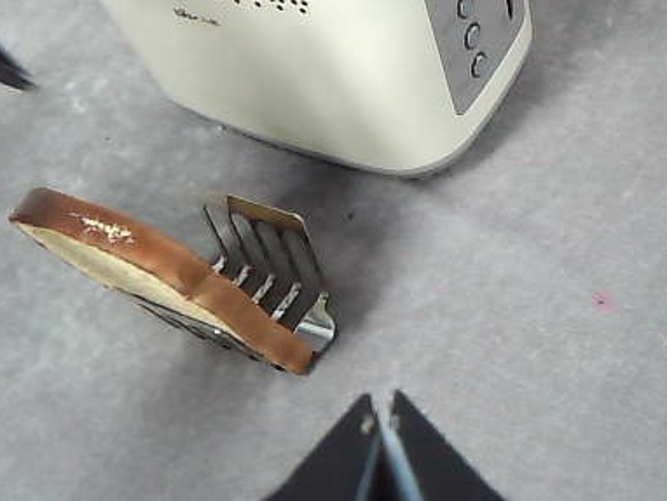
**From the camera's viewpoint, is the surface at (571, 222) closer in than the surface at (58, 112)?**
Yep.

**the surface at (542, 470) or the surface at (542, 89) nearer to camera**
The surface at (542, 470).

**Between the surface at (442, 409) and the surface at (248, 266), which is nearer the lens?**
The surface at (442, 409).

**Find the distance between the surface at (465, 233) and the camera. I need it in millimeters. Roughly is fine.**
441 mm.

**Q: distance between the surface at (465, 233) and the surface at (248, 266) (millimeters)? Roughly is fine.**
129 mm.

